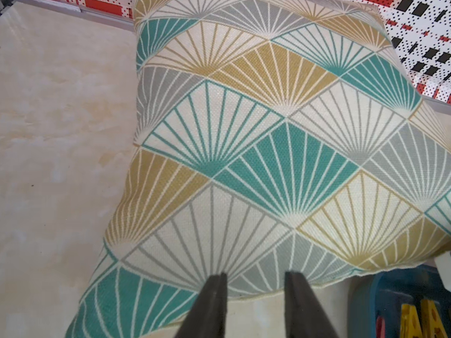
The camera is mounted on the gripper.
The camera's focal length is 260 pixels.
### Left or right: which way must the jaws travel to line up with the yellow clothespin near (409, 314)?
I'd say right.

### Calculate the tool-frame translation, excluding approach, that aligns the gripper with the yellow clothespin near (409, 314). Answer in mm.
The gripper should go 183 millimetres right and 219 millimetres down.

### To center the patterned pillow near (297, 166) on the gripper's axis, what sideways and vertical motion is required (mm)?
In the gripper frame, pointing the fingers straight at the patterned pillow near (297, 166) calls for a shift of 35 millimetres right and 21 millimetres down.

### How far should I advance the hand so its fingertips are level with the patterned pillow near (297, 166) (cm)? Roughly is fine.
The patterned pillow near (297, 166): 11 centimetres.

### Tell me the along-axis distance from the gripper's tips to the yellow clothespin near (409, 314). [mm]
Approx. 121 millimetres.

